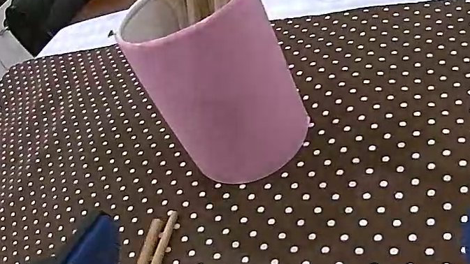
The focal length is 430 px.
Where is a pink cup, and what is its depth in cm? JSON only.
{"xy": [218, 79], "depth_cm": 21.2}
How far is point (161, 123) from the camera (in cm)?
32.8
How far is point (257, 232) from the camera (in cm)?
22.7
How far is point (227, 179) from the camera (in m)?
0.259
